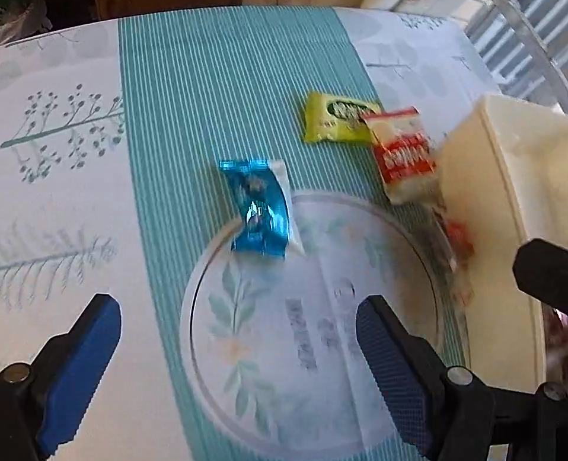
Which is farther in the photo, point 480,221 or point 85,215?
point 480,221

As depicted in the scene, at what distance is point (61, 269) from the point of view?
0.21 m

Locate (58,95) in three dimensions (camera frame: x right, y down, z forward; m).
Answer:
(-0.183, -0.110, 0.244)

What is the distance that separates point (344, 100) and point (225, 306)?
191 millimetres

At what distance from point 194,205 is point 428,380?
0.681 feet

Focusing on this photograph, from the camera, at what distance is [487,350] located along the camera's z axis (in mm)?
256

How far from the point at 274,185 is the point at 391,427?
20.7 centimetres

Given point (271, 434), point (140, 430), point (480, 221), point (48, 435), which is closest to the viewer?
point (48, 435)

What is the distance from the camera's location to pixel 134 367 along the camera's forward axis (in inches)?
8.36

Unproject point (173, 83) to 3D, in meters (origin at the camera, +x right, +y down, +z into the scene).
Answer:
(-0.089, -0.121, 0.275)

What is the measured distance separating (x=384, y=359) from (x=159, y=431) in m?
0.18

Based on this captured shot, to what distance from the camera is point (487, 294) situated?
0.26m

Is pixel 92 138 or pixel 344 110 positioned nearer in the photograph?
pixel 92 138

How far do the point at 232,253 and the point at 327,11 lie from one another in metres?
0.29

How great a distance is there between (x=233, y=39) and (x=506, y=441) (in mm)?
344

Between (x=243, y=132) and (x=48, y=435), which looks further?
(x=243, y=132)

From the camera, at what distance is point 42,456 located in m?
0.05

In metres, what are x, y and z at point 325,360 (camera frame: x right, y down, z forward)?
(0.031, 0.093, 0.249)

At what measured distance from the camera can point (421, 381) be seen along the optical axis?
78 millimetres

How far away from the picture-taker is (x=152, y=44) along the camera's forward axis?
0.921 feet

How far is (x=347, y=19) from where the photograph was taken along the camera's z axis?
0.35 meters

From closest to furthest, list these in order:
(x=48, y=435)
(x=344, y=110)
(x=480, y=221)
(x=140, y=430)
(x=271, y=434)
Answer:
(x=48, y=435) < (x=140, y=430) < (x=271, y=434) < (x=480, y=221) < (x=344, y=110)

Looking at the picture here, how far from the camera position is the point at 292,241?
265 millimetres
